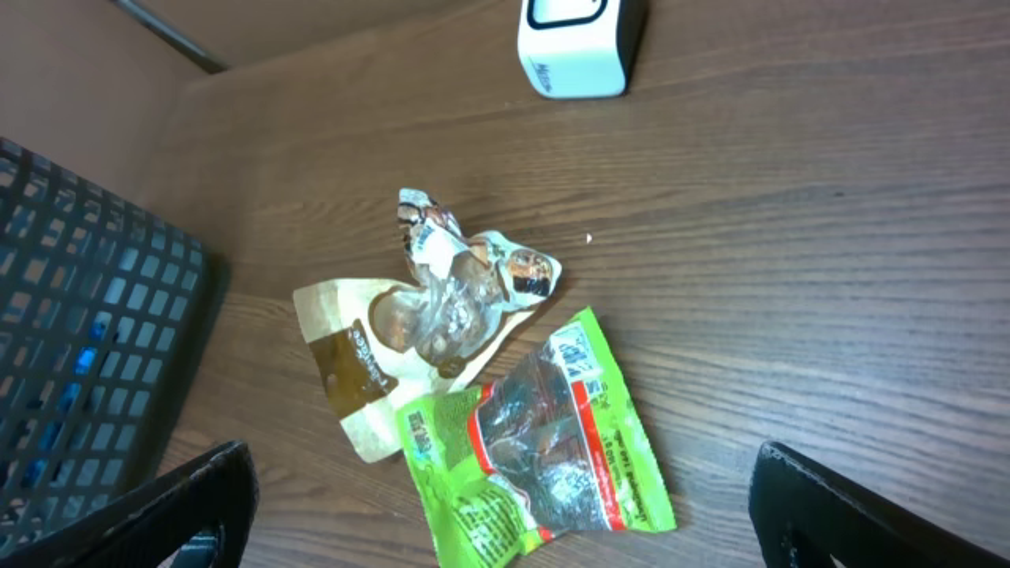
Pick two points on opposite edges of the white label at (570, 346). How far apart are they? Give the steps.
Actual size ≈ 3.8 cm
Edge pixels: (563, 328), (584, 379)
Size in pixels = √((584 - 563)² + (379 - 328)²) = 55 px
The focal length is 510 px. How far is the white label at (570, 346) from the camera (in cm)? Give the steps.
Depth = focal length × actual size / size in pixels = 510 × 3.8 / 55 = 35.2 cm
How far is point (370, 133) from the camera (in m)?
0.601
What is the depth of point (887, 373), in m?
0.285
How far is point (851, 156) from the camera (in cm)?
33.1
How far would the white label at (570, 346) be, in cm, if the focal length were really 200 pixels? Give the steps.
Depth = focal length × actual size / size in pixels = 200 × 3.8 / 55 = 13.8 cm
